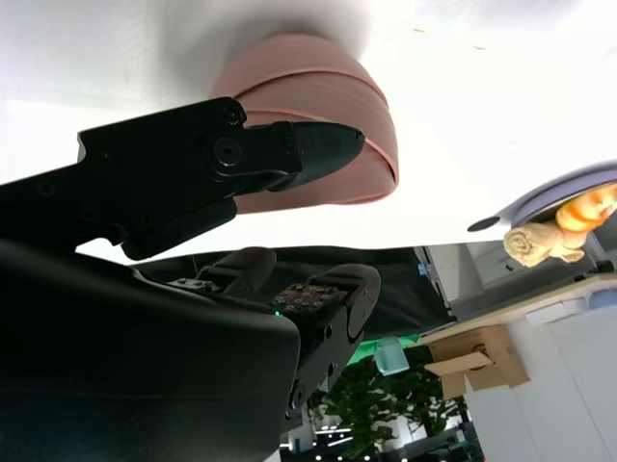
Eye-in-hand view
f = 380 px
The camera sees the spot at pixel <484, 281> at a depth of 1.969 meters.
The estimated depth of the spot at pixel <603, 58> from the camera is 0.339 meters.
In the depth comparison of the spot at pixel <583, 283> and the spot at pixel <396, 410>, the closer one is the spot at pixel <583, 283>.
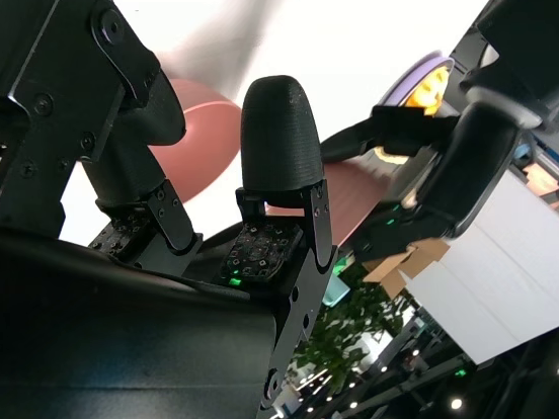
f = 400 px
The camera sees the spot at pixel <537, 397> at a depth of 3.170 meters.
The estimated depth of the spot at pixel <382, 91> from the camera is 0.685 meters.
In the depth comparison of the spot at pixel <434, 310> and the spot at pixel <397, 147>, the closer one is the spot at pixel <397, 147>.
